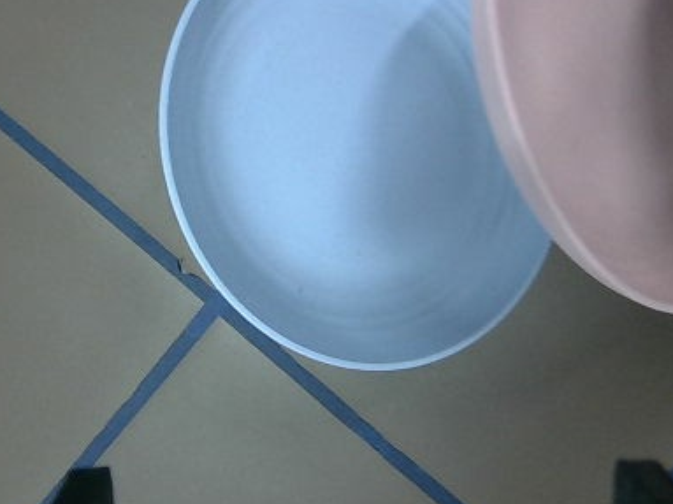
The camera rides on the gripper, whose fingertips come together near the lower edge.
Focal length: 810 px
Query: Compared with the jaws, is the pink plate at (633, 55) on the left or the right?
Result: Right
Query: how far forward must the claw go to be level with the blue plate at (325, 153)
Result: 234 mm
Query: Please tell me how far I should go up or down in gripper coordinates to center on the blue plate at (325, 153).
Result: Up by 48 mm
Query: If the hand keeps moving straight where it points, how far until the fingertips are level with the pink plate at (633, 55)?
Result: 200 mm
